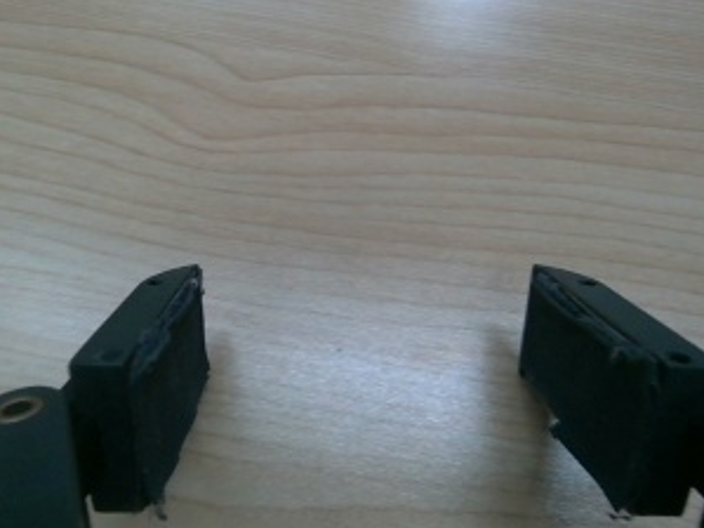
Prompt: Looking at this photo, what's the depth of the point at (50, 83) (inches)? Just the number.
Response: 5.7

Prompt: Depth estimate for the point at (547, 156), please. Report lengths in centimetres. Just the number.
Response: 14.0

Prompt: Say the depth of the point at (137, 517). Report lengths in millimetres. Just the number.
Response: 91

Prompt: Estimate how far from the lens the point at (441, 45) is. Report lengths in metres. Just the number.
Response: 0.161

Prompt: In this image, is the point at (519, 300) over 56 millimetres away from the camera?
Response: yes

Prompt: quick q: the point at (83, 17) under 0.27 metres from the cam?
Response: yes

